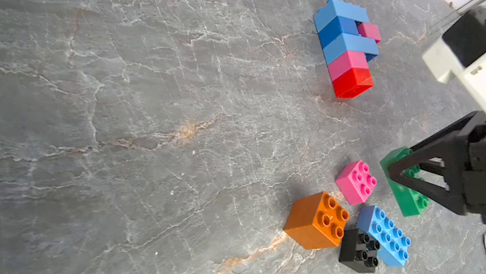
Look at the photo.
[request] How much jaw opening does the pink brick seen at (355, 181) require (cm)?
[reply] 3.6 centimeters
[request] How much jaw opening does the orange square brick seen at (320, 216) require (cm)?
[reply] 4.7 centimeters
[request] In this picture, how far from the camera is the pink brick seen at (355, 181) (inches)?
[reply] 12.1 inches
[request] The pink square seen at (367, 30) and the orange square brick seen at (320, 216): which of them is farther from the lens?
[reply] The pink square
